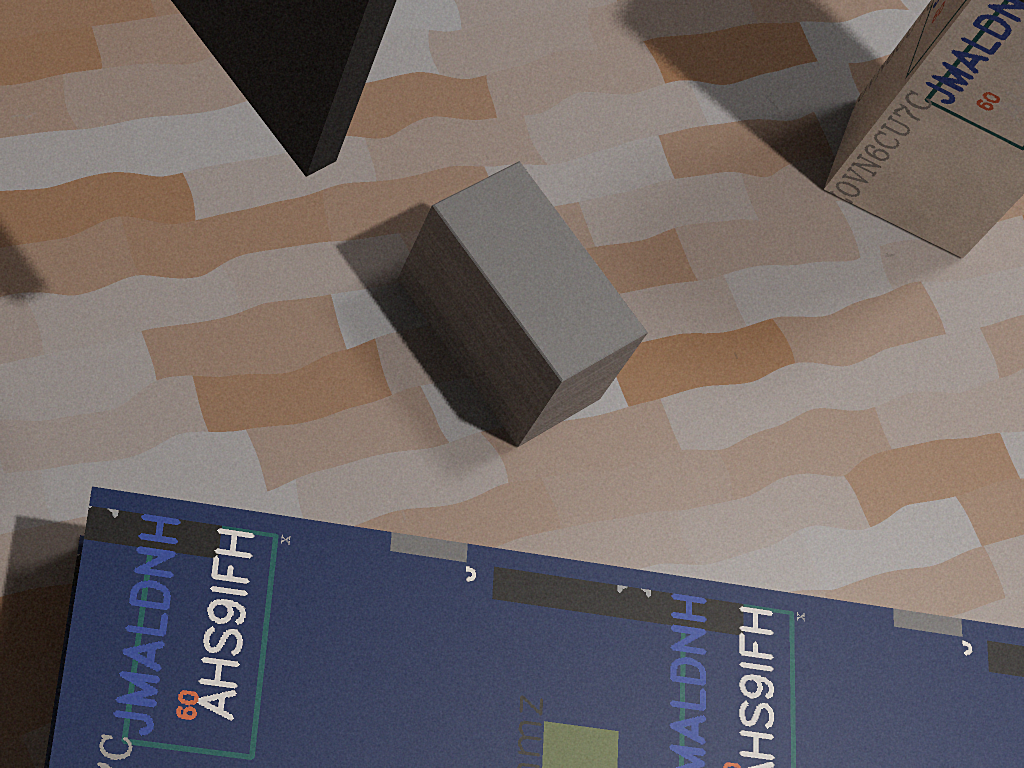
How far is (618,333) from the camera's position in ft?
1.726

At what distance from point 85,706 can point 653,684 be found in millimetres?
133

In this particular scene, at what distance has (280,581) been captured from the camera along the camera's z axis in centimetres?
48.3

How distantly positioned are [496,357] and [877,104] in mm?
141

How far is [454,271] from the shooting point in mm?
535

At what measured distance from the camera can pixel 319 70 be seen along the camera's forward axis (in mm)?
413

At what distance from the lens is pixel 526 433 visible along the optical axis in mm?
543

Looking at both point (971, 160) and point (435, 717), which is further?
point (971, 160)

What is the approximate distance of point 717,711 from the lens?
1.637ft

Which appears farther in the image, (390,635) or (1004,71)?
(1004,71)

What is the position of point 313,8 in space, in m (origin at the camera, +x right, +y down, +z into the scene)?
(-0.038, -0.072, 0.403)

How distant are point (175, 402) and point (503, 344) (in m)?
0.084

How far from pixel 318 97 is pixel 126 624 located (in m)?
0.131

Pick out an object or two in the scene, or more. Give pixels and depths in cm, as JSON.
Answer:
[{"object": "block", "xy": [519, 302], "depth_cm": 52.2}]

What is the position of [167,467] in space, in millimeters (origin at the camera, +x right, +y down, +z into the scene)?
(-86, 21, 522)

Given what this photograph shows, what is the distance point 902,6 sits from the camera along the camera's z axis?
0.655m

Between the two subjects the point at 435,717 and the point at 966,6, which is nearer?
the point at 435,717

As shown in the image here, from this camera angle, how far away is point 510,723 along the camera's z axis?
1.586ft
